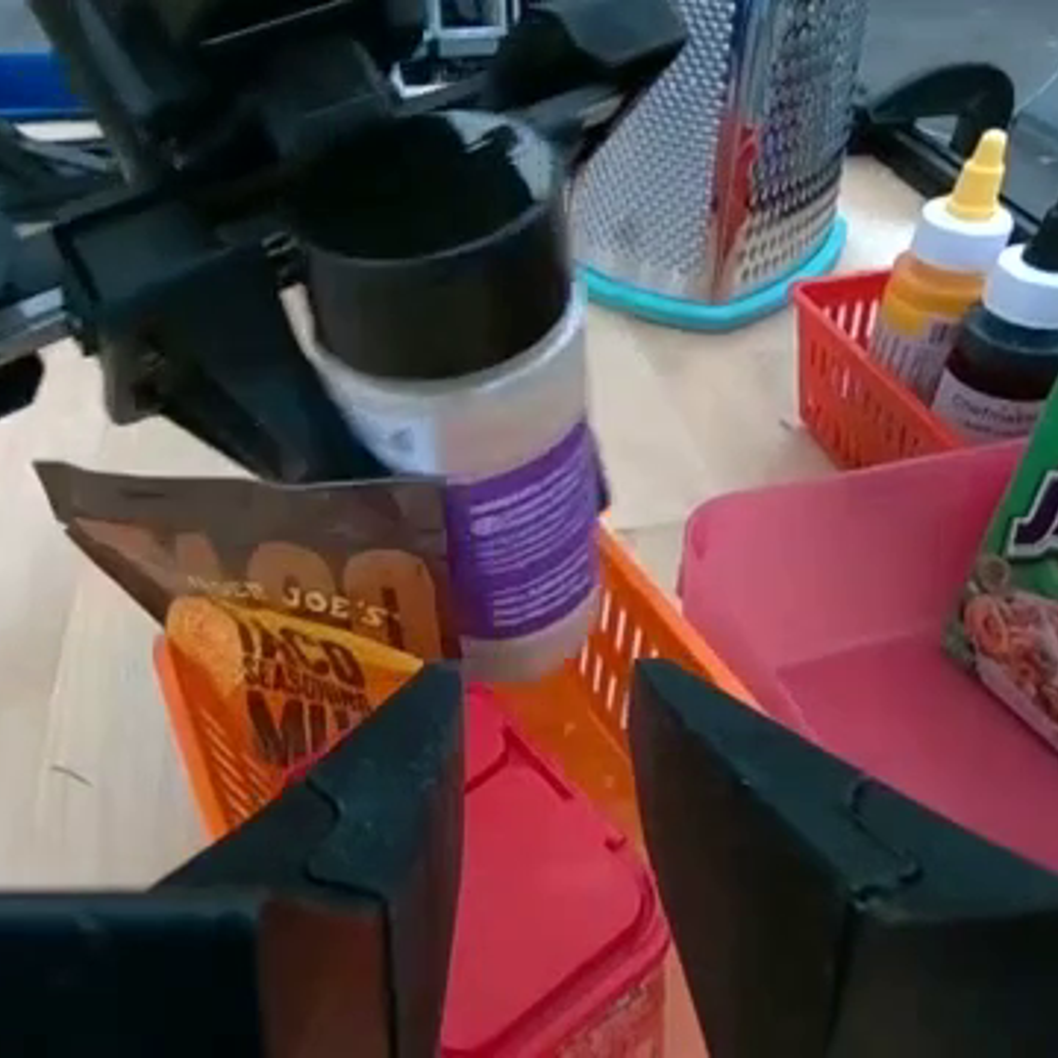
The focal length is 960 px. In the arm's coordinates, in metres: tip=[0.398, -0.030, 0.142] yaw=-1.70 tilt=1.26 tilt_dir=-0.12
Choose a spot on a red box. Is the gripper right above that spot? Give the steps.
Red box: pixel (536, 856)
Going straight down, the gripper lands at: (534, 954)
Error right in the image ≈ 0.002 m
Error up in the image ≈ 0.016 m
Image right, in the arm's axes = (cos(yaw), sin(yaw)) = (cos(-1.70), sin(-1.70)) = (-0.129, -0.992)
Image up, in the arm's axes = (-sin(yaw), cos(yaw)) = (0.992, -0.129)
Move = error right · image right + error up · image up = 0.002 · (-0.129, -0.992) + 0.016 · (0.992, -0.129) = (0.016, -0.004) m
New position = tip + move = (0.398, -0.030) + (0.016, -0.004) = (0.414, -0.034) m
Distance to move = √(0.016² + (-0.004)²) = 0.016 m
Lined up (within 0.02 m)? 0.016 < 0.02, so yes
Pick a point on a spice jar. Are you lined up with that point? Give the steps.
Spice jar: pixel (454, 415)
Going straight down, the gripper lands at: (534, 954)
Error right in the image ≈ -0.010 m
Error up in the image ≈ 0.062 m
Image right, in the arm's axes = (cos(yaw), sin(yaw)) = (cos(-1.70), sin(-1.70)) = (-0.129, -0.992)
Image up, in the arm's axes = (-sin(yaw), cos(yaw)) = (0.992, -0.129)
Move = error right · image right + error up · image up = -0.010 · (-0.129, -0.992) + 0.062 · (0.992, -0.129) = (0.063, 0.002) m
New position = tip + move = (0.398, -0.030) + (0.063, 0.002) = (0.461, -0.028) m
Distance to move = √(0.063² + 0.002²) = 0.063 m
Lined up (within 0.02 m)? 0.063 ≥ 0.02, so no
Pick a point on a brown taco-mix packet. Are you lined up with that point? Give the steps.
Brown taco-mix packet: pixel (286, 630)
Going straight down, the gripper lands at: (534, 954)
Error right in the image ≈ -0.044 m
Error up in the image ≈ 0.060 m
Image right, in the arm's axes = (cos(yaw), sin(yaw)) = (cos(-1.70), sin(-1.70)) = (-0.129, -0.992)
Image up, in the arm's axes = (-sin(yaw), cos(yaw)) = (0.992, -0.129)
Move = error right · image right + error up · image up = -0.044 · (-0.129, -0.992) + 0.060 · (0.992, -0.129) = (0.065, 0.036) m
New position = tip + move = (0.398, -0.030) + (0.065, 0.036) = (0.463, 0.006) m
Distance to move = √(0.065² + 0.036²) = 0.074 m
Lined up (within 0.02 m)? 0.074 ≥ 0.02, so no
